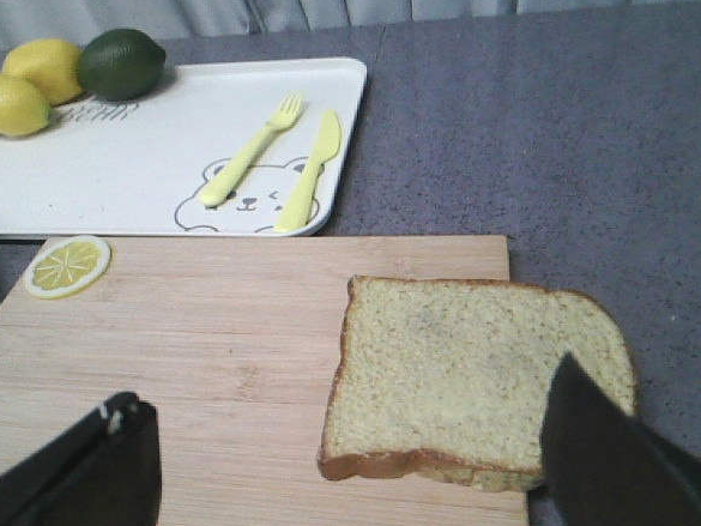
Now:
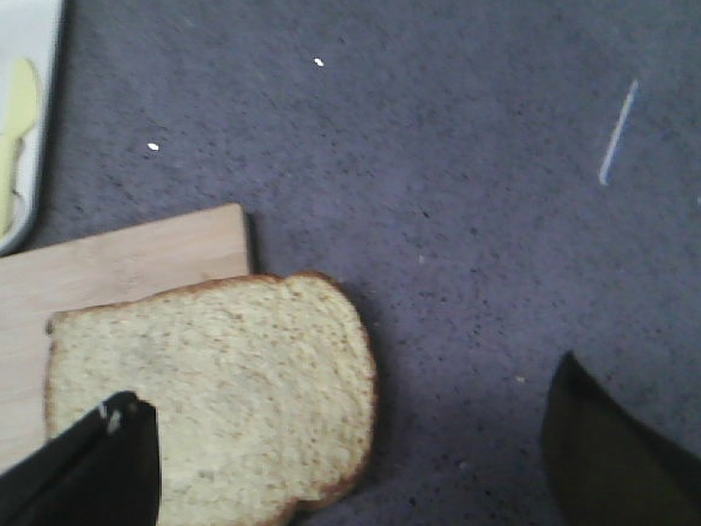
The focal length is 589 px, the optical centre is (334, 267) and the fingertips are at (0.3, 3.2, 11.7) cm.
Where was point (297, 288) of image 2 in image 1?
[565, 301]
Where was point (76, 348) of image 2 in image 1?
[369, 302]
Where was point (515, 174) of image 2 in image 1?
out of view
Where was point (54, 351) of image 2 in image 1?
[352, 301]
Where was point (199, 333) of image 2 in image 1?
[474, 315]
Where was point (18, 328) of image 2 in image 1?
[314, 287]
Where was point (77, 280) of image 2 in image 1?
[364, 264]
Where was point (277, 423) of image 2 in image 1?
[541, 398]
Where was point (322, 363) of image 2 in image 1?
[586, 363]
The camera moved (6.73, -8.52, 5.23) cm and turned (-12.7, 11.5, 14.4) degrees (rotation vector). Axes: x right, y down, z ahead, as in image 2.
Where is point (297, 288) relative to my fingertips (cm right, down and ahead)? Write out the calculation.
Same point in image 1: (565, 301)
Lens distortion: small
With the camera's turn undone = (565, 301) rotated by (12.7, -11.5, -14.4) degrees = (426, 130)
Disparity in y = 130 - 288 = -158 px
Pixels from centre = 130 - 267 = -137 px
Depth = (focal length * move down - pixels from centre * move ahead) / disparity = (589 * (-8.52) - (-137) * 5.23) / (-158) = (-5018.28 - (-716.51)) / (-158) = -4301.77 / (-158) = 27.2 cm
Right of the camera = (x - centre x) * depth / focal length = (297 - 334) * 27.2 / 589 = -1.7 cm
Down from the camera = (y - centre y) * depth / focal length = (288 - 267) * 27.2 / 589 = 1.0 cm
From the fingertips = (right, down, depth) - fingertips = (-1.7, 1.0, 27.2) - (0.3, 3.2, 11.7) = (-2.0, -2.2, 15.5) cm
If I closed now, would that point be between the fingertips? no
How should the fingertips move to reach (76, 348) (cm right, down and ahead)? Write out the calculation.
Same point in image 1: (369, 302)
Lens distortion: small
With the camera's turn undone = (369, 302) rotated by (12.7, -11.5, -14.4) degrees = (242, 176)
Disparity in y = 176 - 348 = -172 px
Pixels from centre = 176 - 267 = -91 px
Depth = (focal length * move down - pixels from centre * move ahead) / disparity = (589 * (-8.52) - (-91) * 5.23) / (-172) = (-5018.28 - (-475.93)) / (-172) = -4542.35 / (-172) = 26.4 cm
Right of the camera = (x - centre x) * depth / focal length = (76 - 334) * 26.4 / 589 = -11.6 cm
Down from the camera = (y - centre y) * depth / focal length = (348 - 267) * 26.4 / 589 = 3.6 cm
From the fingertips = (right, down, depth) - fingertips = (-11.6, 3.6, 26.4) - (0.3, 3.2, 11.7) = (-11.9, 0.4, 14.7) cm
If I closed now, would that point be between the fingertips? no
